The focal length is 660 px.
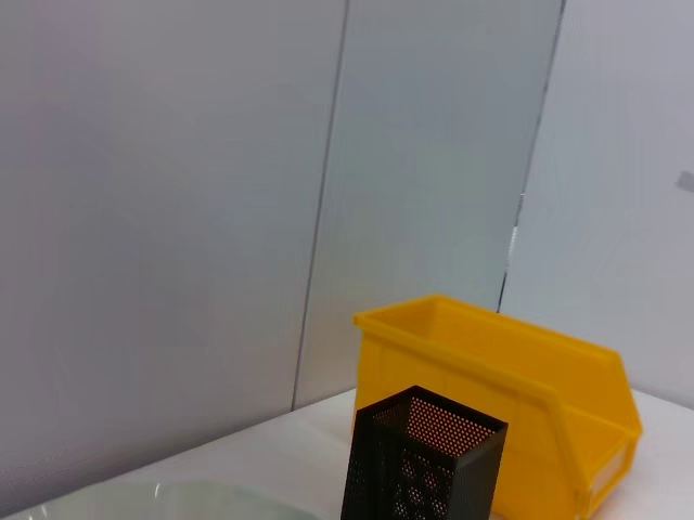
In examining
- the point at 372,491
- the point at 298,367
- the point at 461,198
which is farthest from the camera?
the point at 461,198

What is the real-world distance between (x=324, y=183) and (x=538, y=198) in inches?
15.51

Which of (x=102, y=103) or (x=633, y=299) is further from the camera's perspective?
(x=633, y=299)

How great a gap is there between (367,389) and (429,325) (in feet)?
0.38

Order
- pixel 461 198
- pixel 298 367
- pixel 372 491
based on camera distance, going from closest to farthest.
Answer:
pixel 372 491, pixel 298 367, pixel 461 198

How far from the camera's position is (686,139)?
766 mm

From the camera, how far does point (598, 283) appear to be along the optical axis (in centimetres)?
84.6

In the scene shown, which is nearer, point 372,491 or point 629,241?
point 372,491

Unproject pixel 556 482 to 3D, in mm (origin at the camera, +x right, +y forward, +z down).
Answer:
(153, 471, 156)

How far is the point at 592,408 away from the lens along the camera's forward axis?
0.57 metres

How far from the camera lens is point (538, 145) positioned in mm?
864

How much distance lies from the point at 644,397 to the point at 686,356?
0.226ft

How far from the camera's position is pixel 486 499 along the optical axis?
419mm

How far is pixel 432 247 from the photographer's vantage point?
2.471ft

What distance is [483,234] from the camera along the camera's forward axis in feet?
2.73

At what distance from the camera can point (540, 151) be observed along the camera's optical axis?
34.01 inches

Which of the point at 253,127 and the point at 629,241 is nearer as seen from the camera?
the point at 253,127

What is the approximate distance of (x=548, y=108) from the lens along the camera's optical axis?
33.51 inches

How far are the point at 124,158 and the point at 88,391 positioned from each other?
0.17 m

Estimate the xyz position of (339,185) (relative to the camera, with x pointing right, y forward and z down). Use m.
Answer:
(0.000, 0.608, -0.071)

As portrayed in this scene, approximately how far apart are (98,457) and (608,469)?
15.24 inches

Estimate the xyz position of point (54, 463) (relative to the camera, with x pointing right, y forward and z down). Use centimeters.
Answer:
(-19.8, 46.4, 14.0)

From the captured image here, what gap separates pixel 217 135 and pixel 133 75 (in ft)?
0.26
